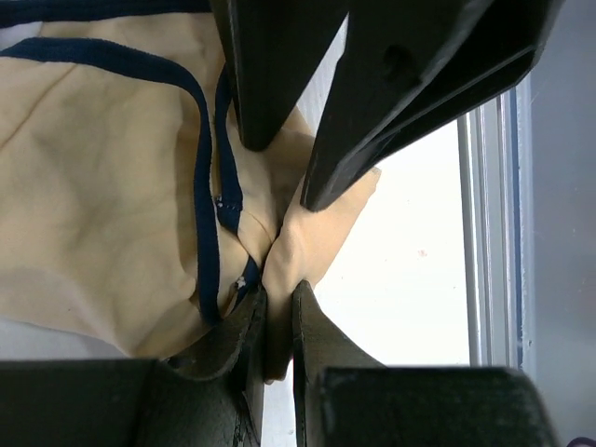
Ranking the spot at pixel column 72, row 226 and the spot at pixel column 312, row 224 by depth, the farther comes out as the spot at pixel column 312, row 224.
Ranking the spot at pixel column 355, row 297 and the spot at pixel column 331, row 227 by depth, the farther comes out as the spot at pixel column 355, row 297.
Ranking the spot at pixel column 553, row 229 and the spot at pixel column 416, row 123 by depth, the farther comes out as the spot at pixel column 553, row 229.
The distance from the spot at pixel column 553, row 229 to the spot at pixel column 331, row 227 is 11.3in.
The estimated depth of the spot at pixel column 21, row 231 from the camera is 4.0in.
